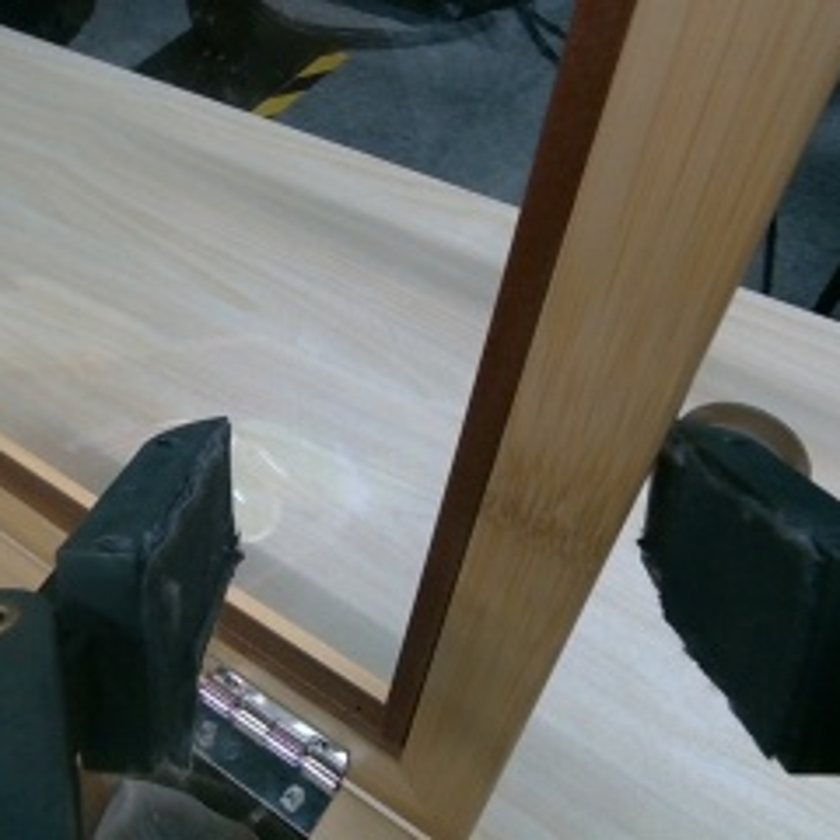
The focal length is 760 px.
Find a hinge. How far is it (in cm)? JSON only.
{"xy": [257, 743], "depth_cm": 16.6}
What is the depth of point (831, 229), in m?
1.213
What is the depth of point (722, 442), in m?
0.088
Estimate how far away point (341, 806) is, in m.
0.158
